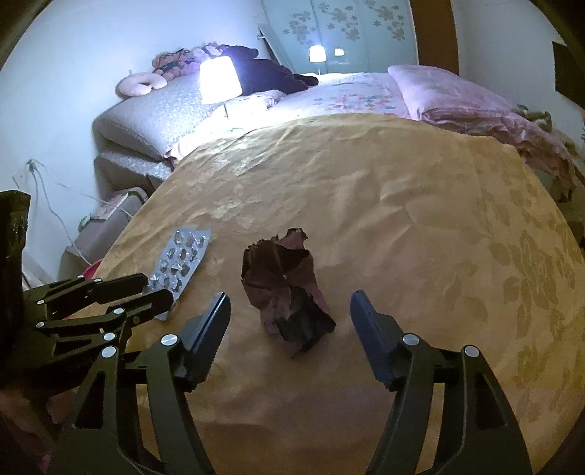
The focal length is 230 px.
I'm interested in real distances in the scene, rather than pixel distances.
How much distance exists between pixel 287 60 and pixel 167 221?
11.926ft

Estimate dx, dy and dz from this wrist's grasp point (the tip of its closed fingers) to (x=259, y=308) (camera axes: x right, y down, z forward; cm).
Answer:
(-2.0, 0.5, 0.2)

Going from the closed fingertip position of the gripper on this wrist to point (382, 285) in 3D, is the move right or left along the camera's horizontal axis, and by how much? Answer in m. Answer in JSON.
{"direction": "right", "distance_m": 0.059}

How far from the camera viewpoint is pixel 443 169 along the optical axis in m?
0.207

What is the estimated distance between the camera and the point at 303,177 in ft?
0.777

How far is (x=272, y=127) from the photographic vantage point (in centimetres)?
37.5

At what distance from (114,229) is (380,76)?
2.155 m

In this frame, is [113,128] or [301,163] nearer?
[301,163]

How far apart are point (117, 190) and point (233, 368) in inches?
52.39

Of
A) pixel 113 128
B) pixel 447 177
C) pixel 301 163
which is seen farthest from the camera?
pixel 113 128

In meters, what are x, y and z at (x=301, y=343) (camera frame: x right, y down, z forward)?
(0.006, 0.057, 0.116)

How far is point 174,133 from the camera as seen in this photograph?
945 mm

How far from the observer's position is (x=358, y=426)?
84mm

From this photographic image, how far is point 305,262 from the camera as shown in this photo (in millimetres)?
121

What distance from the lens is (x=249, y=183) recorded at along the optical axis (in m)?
0.251

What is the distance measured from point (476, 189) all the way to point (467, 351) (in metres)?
0.201

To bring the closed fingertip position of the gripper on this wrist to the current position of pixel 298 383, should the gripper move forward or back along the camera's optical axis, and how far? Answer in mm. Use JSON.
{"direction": "back", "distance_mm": 22}

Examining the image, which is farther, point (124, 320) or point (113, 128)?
point (113, 128)

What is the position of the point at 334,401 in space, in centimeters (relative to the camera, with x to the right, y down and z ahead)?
(2.4, 8.6, 9.7)

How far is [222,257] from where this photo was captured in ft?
0.599

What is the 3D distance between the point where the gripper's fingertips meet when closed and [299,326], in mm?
17

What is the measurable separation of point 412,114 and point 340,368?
0.812 metres

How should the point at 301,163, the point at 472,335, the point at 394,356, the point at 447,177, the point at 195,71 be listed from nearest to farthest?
the point at 394,356 → the point at 472,335 → the point at 447,177 → the point at 301,163 → the point at 195,71

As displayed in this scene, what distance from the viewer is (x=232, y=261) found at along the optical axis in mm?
177

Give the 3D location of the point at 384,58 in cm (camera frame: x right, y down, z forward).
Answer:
(137.4, -265.4, 225.6)

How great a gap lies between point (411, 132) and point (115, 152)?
129.0cm

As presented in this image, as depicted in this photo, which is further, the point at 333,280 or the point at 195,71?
the point at 195,71
